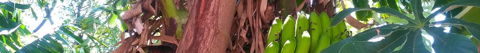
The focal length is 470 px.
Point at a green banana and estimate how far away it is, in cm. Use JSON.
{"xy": [287, 30], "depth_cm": 168.9}
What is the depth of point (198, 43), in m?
1.716
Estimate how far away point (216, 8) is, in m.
1.757
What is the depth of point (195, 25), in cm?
174.1
